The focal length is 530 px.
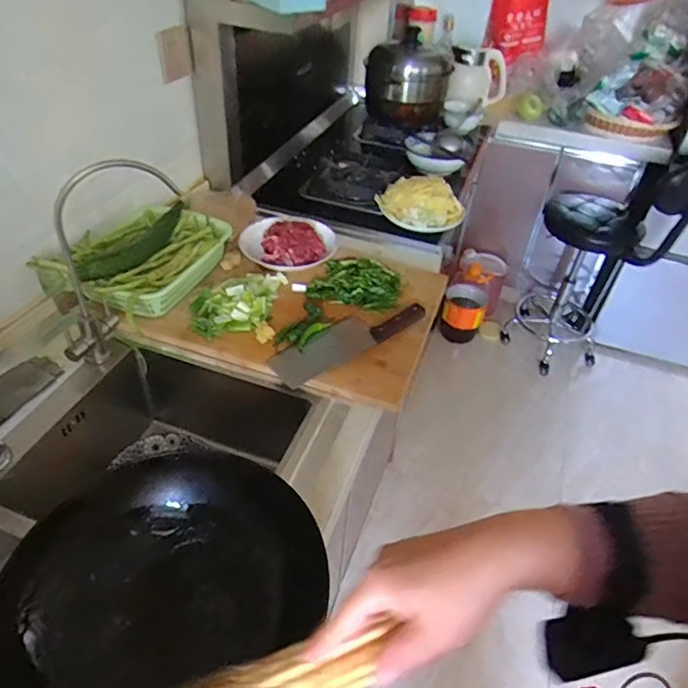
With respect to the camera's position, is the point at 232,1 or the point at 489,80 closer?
the point at 232,1

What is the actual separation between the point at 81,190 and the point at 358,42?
3.633 ft

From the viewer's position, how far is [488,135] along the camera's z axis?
1.776 m

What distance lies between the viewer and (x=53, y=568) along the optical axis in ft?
1.828

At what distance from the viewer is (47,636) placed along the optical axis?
0.518m

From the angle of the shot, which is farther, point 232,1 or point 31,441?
point 232,1

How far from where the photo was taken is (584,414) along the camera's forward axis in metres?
1.865

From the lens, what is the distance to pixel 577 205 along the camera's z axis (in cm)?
175.9

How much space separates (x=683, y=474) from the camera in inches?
68.49

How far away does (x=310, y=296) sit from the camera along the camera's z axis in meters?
0.986

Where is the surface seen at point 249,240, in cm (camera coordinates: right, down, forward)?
(-18.8, -20.7, 105.4)

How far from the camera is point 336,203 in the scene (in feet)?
4.225

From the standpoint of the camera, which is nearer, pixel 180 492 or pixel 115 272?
pixel 180 492

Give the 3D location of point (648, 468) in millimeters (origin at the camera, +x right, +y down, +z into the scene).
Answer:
(1000, 409, 1737)

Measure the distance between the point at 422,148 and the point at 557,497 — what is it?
3.660ft

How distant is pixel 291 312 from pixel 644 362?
1569mm

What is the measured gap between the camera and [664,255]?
1.739 metres

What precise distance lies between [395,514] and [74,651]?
1.152m

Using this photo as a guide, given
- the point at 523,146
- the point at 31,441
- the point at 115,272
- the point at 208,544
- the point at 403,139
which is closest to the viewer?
the point at 208,544

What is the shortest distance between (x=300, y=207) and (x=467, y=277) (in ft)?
2.679

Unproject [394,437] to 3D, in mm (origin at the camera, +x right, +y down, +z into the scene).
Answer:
(155, 289, 1628)

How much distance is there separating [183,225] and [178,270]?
13.6cm

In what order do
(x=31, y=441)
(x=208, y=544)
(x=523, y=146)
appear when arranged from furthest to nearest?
(x=523, y=146)
(x=31, y=441)
(x=208, y=544)
